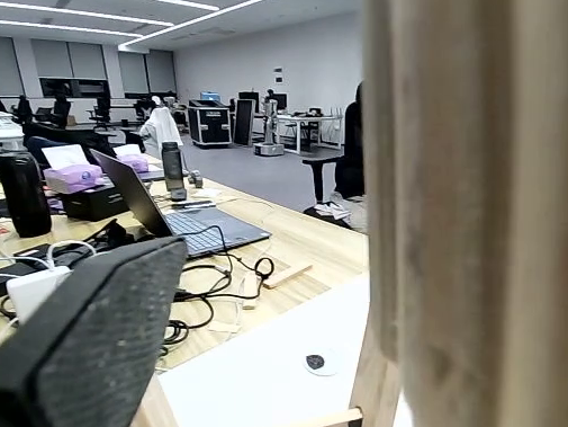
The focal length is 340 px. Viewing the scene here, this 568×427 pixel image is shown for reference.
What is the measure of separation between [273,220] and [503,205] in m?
1.059

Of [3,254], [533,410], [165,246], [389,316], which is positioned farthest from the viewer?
[3,254]

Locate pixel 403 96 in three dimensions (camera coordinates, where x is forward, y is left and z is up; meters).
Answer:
(0.084, -0.029, 0.028)

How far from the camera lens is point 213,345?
1.730 feet

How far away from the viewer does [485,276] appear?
0.065 metres

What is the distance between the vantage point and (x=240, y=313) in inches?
23.69

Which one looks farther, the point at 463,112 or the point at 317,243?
the point at 317,243

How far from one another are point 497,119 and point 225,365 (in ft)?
1.613

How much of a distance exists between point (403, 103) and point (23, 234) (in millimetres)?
1165

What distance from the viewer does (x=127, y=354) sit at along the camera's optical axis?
6.8 cm

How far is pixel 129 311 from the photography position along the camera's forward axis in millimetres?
71

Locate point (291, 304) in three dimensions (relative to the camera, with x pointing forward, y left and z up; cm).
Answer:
(62.0, -1.5, -16.9)

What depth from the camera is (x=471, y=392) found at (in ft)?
0.229

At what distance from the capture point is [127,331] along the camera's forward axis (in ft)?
0.227

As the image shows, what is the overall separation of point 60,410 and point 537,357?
0.265 ft

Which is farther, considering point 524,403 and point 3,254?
point 3,254

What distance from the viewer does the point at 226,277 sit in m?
0.726

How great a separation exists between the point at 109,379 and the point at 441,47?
0.302ft

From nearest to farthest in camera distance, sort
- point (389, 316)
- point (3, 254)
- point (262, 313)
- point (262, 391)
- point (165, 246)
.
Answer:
1. point (165, 246)
2. point (389, 316)
3. point (262, 391)
4. point (262, 313)
5. point (3, 254)

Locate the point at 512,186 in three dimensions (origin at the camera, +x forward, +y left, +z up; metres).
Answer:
(0.060, -0.042, 0.005)

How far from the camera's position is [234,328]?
1.853 feet

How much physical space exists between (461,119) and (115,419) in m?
0.088
